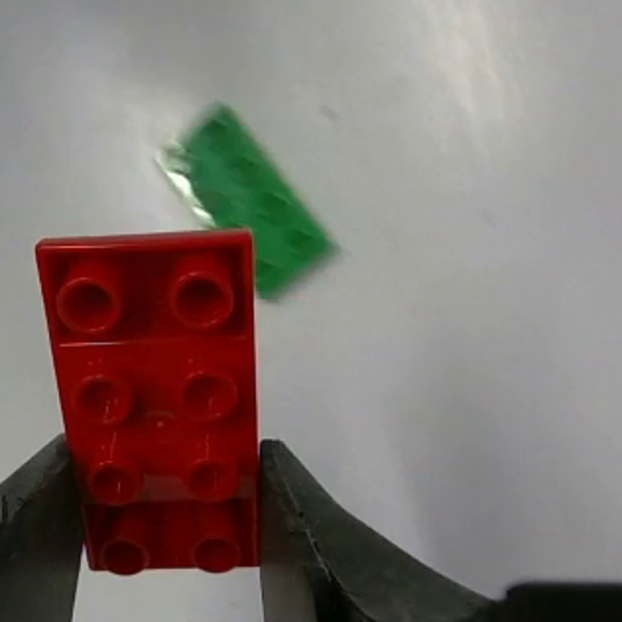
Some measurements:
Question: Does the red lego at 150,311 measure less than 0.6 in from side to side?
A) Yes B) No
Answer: B) No

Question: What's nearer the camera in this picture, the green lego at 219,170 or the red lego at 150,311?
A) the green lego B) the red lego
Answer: B) the red lego

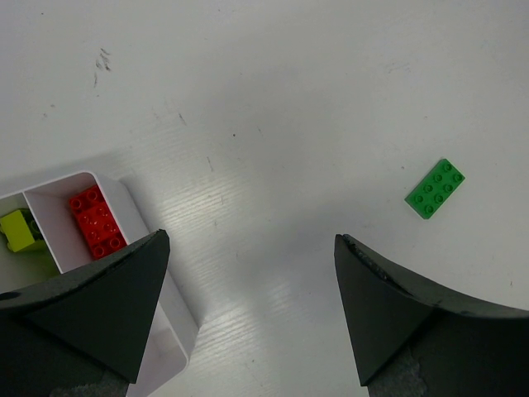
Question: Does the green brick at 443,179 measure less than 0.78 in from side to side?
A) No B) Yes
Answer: A) No

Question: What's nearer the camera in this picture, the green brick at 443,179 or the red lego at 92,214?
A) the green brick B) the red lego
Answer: B) the red lego

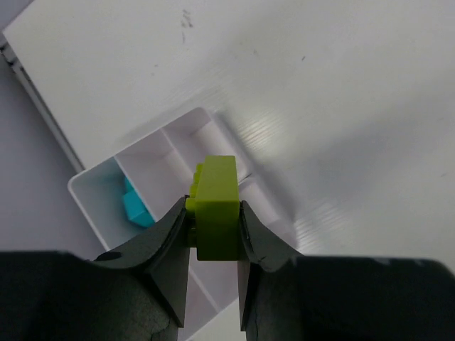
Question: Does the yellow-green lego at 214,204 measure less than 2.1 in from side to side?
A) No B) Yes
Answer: B) Yes

